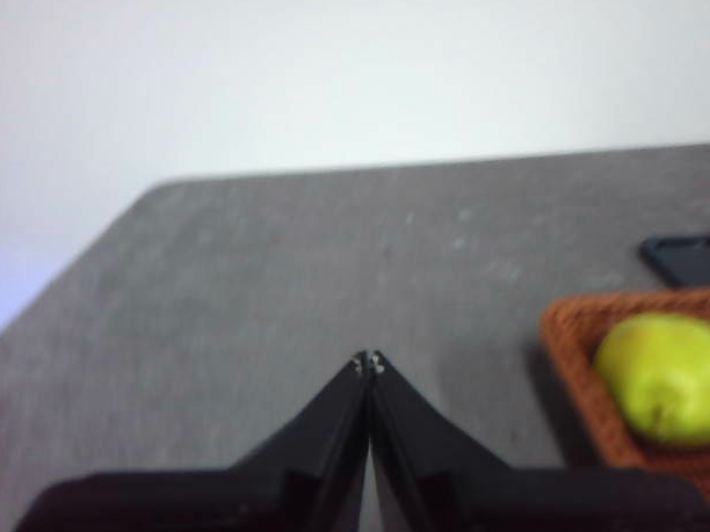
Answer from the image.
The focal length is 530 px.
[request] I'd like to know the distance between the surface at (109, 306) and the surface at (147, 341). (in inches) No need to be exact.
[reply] I'd say 3 in.
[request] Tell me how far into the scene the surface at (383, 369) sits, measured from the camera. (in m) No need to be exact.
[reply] Roughly 0.12 m from the viewpoint.
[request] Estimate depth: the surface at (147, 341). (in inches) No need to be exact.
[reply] That's 17 in.
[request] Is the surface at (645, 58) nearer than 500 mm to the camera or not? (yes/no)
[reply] no
